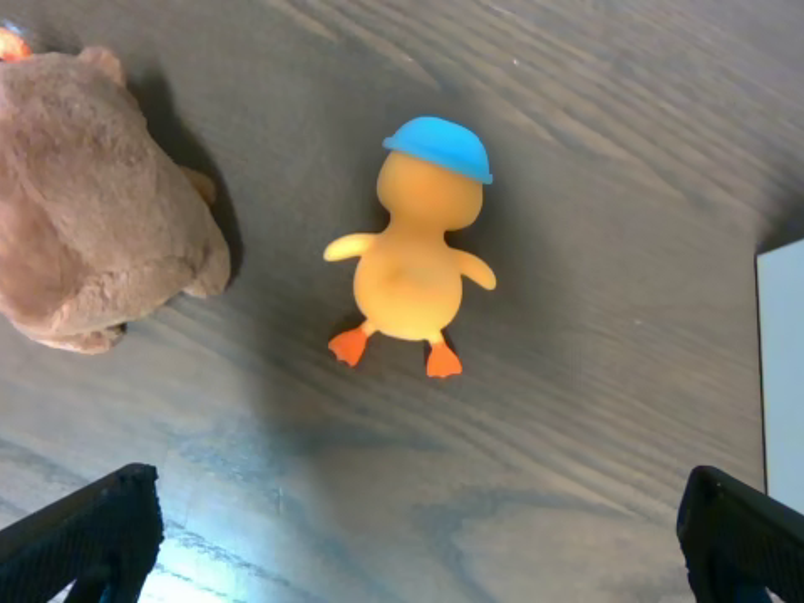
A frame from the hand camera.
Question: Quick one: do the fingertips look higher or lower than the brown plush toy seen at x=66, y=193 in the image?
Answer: Lower

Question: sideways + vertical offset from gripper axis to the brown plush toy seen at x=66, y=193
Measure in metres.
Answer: 0.111 metres to the left, 0.028 metres up

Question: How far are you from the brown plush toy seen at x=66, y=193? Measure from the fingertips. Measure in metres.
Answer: Approx. 0.152 metres

